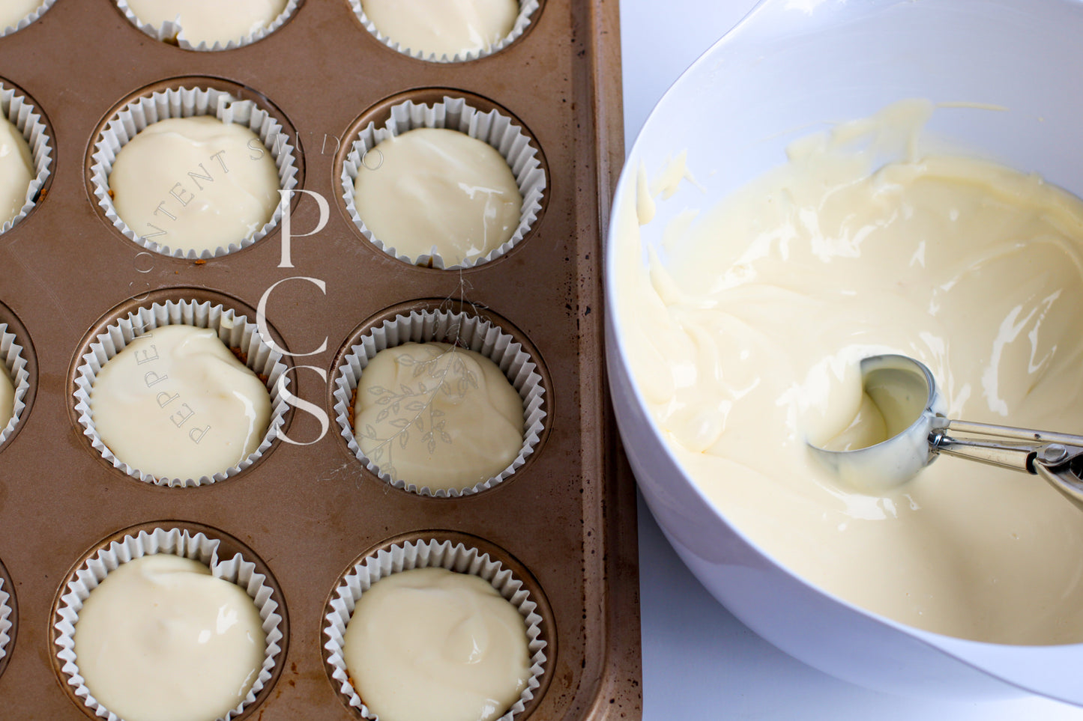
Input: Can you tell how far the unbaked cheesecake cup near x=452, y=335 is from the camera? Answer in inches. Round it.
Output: approx. 16 inches
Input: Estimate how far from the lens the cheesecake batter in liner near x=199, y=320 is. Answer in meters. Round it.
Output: approx. 0.39 meters
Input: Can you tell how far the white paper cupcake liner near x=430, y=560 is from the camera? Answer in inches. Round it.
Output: approx. 15 inches
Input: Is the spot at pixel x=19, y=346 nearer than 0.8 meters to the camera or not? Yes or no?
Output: yes
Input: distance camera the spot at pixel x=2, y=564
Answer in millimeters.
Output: approx. 345 millimeters
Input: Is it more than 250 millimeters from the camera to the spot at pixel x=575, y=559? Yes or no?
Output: yes
